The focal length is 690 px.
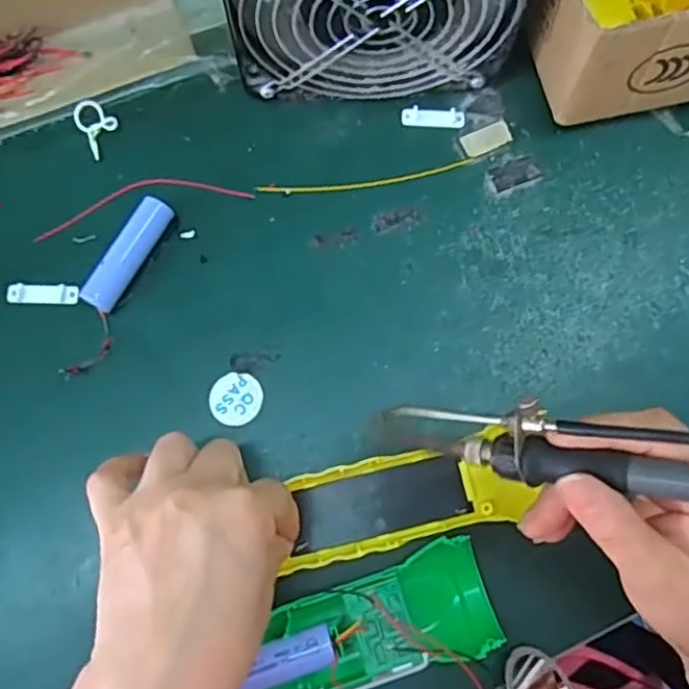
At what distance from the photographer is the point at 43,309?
375 millimetres

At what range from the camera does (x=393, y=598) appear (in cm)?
32.3

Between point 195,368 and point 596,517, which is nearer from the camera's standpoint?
point 596,517

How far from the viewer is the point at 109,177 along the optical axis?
39.5 cm

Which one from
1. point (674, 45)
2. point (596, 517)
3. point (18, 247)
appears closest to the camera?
point (596, 517)

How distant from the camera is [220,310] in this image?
0.379 metres

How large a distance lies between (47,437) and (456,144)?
277 millimetres

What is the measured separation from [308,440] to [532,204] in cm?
18.5

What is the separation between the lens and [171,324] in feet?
1.237

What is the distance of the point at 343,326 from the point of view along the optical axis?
0.377 metres

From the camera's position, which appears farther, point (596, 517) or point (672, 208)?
point (672, 208)

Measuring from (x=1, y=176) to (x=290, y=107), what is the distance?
0.561 ft

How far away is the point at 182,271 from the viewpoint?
15.05 inches

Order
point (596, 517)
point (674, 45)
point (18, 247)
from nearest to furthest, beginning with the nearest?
point (596, 517)
point (674, 45)
point (18, 247)

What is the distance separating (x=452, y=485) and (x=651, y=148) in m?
0.234

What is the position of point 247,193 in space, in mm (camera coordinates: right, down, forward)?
(-56, -87, 391)

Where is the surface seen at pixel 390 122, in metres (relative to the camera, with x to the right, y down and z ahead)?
(0.028, -0.133, 0.403)

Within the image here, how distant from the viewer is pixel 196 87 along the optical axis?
40.8 cm

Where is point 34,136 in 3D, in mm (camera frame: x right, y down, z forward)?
(-181, -122, 400)

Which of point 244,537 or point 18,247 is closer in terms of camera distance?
point 244,537

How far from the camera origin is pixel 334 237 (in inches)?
15.22

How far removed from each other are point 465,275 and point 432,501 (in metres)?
0.124

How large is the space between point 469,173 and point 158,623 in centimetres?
28.2
